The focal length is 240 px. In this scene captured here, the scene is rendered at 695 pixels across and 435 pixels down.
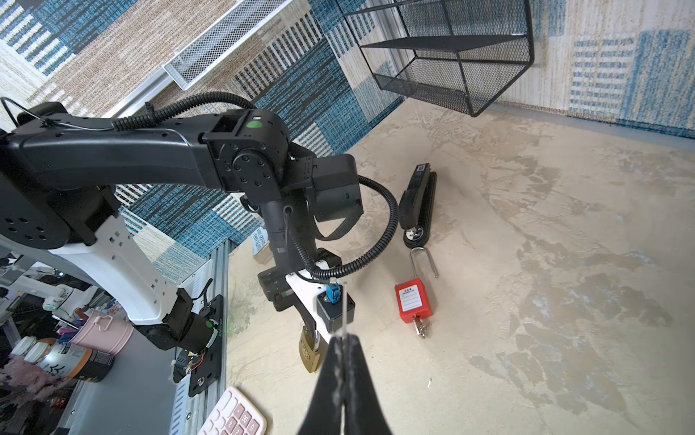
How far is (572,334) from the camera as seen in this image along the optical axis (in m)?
0.243

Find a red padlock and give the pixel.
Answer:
[411, 302]

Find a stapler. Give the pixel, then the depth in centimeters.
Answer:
(417, 203), 38.5 centimeters

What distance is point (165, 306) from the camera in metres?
0.425

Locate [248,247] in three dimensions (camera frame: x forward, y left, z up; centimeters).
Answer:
(69.0, 26.9, -8.7)

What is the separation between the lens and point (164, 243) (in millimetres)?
729

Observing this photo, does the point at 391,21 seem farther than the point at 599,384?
Yes

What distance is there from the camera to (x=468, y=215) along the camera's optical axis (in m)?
0.382

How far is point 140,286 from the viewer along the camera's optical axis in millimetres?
371

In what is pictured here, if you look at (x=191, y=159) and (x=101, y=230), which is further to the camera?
(x=101, y=230)

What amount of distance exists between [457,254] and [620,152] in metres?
0.238

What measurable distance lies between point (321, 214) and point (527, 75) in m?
0.453

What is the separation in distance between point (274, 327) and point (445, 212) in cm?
36.3

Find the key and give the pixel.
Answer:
[345, 305]

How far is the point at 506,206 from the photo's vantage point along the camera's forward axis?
356 millimetres

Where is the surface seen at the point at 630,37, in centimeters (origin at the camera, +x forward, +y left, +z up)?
(30.1, -35.3, 20.4)

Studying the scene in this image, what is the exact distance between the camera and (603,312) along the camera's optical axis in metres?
0.240

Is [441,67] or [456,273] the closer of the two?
[456,273]

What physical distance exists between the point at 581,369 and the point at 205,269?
0.818m

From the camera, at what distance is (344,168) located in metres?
0.252
